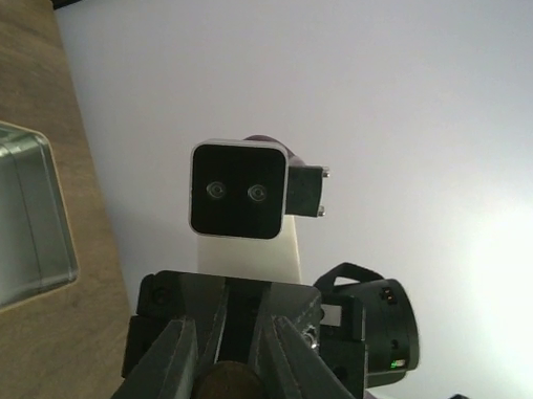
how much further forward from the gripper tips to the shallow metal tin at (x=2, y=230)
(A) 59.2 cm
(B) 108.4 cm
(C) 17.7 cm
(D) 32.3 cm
D
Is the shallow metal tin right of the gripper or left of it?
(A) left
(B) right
A
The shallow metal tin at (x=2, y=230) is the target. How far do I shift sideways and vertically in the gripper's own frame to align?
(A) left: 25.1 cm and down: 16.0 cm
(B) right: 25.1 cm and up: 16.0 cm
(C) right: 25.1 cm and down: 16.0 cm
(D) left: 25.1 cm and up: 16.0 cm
A
